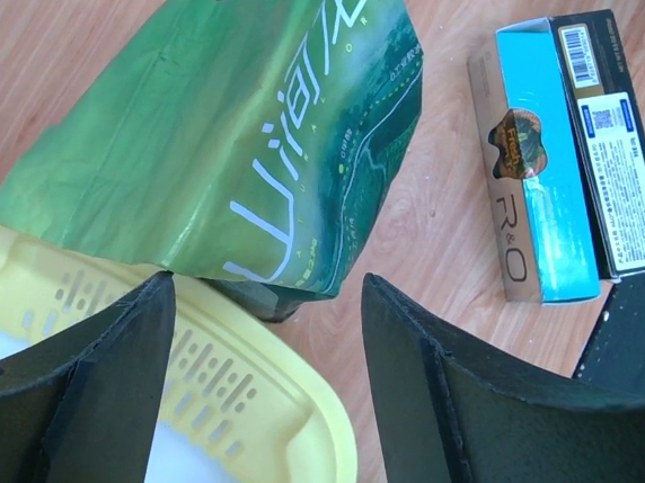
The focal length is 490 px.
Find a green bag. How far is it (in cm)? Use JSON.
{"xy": [211, 171], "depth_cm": 14.8}
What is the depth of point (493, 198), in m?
0.361
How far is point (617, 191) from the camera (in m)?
0.328
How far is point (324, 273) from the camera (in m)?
0.209
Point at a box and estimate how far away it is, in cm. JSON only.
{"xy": [570, 171], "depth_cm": 32.1}
